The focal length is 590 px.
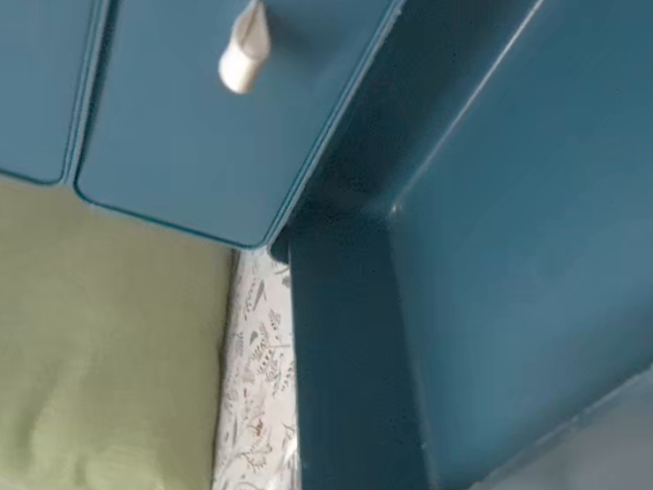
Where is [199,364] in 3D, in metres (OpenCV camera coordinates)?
(-0.118, 0.112, 0.602)

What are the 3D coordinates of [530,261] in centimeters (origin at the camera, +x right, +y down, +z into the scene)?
(7.6, 0.5, 21.1)

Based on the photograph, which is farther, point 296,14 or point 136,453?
point 136,453

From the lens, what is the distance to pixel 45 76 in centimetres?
21.1

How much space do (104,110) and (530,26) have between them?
0.158 m

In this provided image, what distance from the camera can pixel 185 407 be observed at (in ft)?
1.879

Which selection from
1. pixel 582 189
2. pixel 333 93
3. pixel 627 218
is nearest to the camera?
pixel 627 218

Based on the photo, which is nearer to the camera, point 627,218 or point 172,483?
point 627,218

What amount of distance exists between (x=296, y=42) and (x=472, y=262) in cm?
10.2

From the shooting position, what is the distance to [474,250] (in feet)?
0.802

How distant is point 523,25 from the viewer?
240 millimetres

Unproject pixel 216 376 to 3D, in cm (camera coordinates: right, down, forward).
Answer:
(-10.5, 12.6, 61.6)

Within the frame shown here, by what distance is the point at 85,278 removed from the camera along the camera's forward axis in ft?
1.924

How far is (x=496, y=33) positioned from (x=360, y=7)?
77mm

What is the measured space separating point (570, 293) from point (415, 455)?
9.2 cm

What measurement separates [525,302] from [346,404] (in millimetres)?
81

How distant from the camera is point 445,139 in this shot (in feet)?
0.924

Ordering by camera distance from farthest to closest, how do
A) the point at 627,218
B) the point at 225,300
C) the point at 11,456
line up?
the point at 225,300, the point at 11,456, the point at 627,218

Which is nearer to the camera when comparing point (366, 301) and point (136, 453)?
point (366, 301)

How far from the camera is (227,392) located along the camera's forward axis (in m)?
0.592

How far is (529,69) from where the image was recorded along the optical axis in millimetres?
236

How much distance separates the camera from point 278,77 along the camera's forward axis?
0.698 ft

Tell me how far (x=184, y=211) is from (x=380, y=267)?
0.296ft
